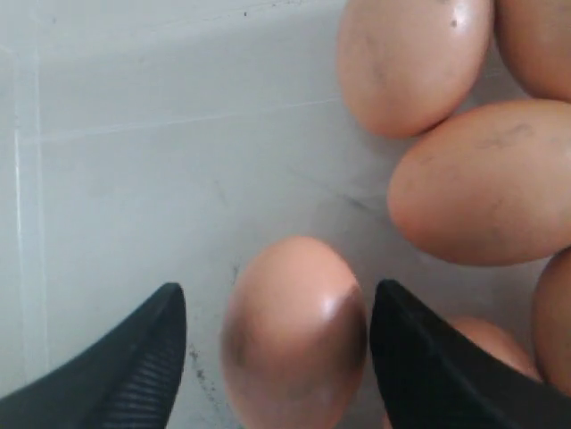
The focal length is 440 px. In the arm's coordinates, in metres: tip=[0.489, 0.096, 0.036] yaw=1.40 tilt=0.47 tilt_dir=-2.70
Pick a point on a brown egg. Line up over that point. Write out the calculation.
Brown egg: pixel (294, 352)
Spot straight below the gripper: (282, 314)
Gap right in the picture ≈ 0.006 m
Gap up in the picture ≈ -0.006 m
Picture right, in the arm's axes = (cos(yaw), sin(yaw)) = (cos(1.40), sin(1.40)) = (0.170, 0.985)
Picture up, in the arm's axes = (-sin(yaw), cos(yaw)) = (-0.985, 0.170)
Move = gap right × picture right + gap up × picture up = 0.006 × (0.170, 0.985) + (-0.006) × (-0.985, 0.170) = (0.007, 0.005) m
New position = tip + move = (0.489, 0.096) + (0.007, 0.005) = (0.496, 0.101) m
Length of the move = √(0.007² + 0.005²) = 0.009 m
Lined up already (within 0.02 m)? 0.009 < 0.02, so yes
